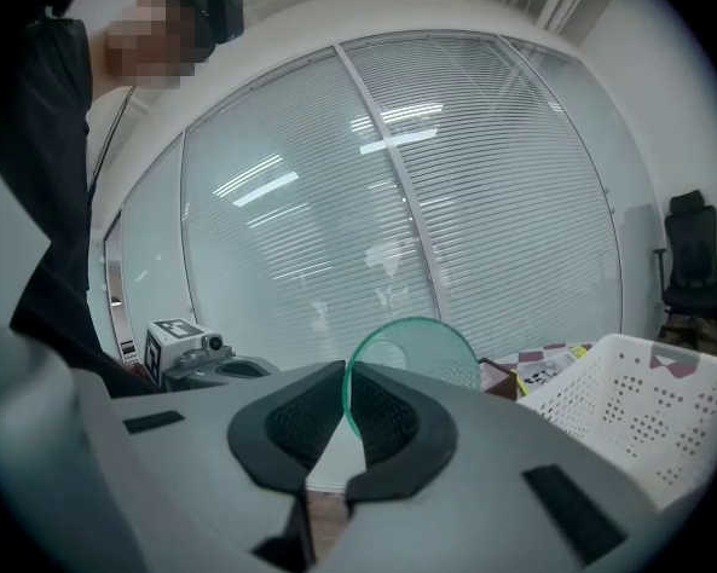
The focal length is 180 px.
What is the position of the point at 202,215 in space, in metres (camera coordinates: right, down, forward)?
(-0.789, -0.349, 0.712)

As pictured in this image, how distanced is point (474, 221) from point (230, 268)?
995 mm

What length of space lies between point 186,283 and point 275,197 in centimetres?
69.5

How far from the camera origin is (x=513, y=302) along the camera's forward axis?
558 millimetres

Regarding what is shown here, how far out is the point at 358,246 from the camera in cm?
62.1

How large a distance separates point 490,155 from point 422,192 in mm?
343

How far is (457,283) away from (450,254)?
0.10 metres

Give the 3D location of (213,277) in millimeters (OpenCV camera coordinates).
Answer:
(-684, -35, 726)

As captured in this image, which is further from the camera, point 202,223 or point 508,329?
point 202,223

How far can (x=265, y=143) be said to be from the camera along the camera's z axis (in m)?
0.63

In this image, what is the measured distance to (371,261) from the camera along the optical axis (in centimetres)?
61.9

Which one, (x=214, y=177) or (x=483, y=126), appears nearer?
(x=483, y=126)

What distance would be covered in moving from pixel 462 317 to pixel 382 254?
355mm

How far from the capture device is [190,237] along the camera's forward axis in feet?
2.41

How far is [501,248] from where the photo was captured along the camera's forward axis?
549mm

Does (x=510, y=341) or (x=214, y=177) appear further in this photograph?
(x=214, y=177)

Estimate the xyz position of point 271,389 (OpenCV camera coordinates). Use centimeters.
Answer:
(-4.0, 4.9, 7.5)

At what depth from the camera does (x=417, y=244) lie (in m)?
0.59

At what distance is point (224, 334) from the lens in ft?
2.44

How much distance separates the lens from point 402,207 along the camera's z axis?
1.927 feet

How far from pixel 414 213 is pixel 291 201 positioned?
1.501 feet
